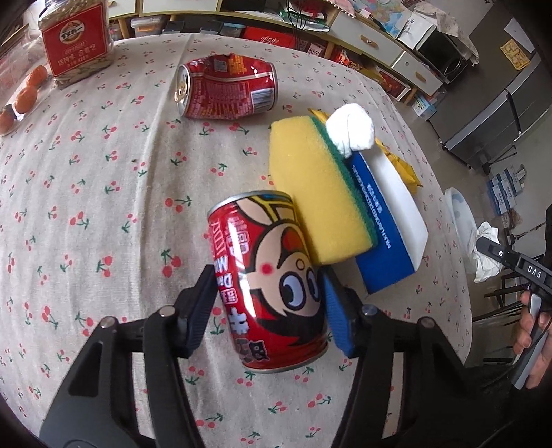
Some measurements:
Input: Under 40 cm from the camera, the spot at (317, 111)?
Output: yes
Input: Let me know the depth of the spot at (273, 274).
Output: That's 8.9 cm.
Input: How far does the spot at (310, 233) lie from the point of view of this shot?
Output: Roughly 10.2 cm.
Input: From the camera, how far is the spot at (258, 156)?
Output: Approximately 17.1 cm.
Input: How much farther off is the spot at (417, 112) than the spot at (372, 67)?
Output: The spot at (417, 112) sits 23.7 cm further back.
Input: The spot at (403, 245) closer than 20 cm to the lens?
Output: yes
